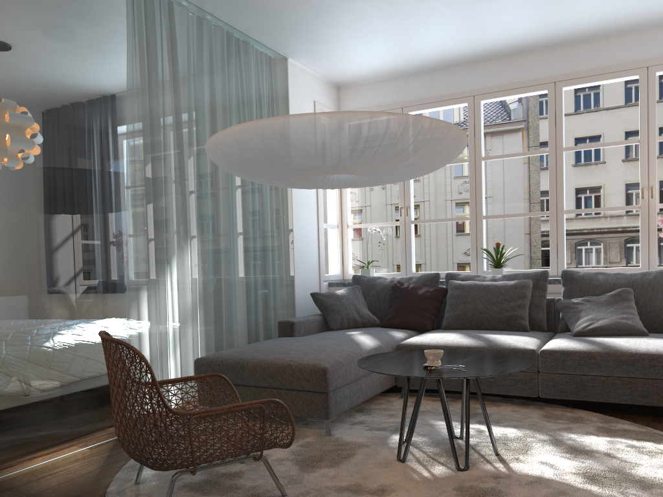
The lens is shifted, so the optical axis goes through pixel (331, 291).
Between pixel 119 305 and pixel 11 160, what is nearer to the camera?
pixel 11 160

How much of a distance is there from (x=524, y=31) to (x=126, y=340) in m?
3.81

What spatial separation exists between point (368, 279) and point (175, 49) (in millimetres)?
2428

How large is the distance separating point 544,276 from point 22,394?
3.62 meters

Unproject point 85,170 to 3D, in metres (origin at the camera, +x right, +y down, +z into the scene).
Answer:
(-1.35, -0.67, 3.15)

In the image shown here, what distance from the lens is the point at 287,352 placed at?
3544 millimetres

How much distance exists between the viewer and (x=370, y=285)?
5.06 m

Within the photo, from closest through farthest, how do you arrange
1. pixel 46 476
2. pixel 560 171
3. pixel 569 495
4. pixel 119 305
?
pixel 569 495
pixel 46 476
pixel 119 305
pixel 560 171

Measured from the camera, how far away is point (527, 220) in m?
57.4

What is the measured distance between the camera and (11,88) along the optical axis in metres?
2.78

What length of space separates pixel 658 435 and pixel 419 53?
357 cm

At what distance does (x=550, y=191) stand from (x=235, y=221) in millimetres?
2701

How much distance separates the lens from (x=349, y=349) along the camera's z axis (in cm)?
364

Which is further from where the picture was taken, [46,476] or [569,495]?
[46,476]

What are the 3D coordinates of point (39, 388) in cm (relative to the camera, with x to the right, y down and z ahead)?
(-148, 49, 290)

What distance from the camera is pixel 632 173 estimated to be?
5238 cm

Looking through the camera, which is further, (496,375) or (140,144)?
(140,144)

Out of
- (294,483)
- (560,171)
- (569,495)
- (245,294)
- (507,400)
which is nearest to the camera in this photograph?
(569,495)

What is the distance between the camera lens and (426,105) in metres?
5.40

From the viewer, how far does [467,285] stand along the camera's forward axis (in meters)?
4.55

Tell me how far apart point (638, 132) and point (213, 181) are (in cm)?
5737

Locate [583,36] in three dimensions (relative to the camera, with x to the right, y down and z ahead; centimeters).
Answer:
(206, -209, 470)

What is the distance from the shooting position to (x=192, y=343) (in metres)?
3.90
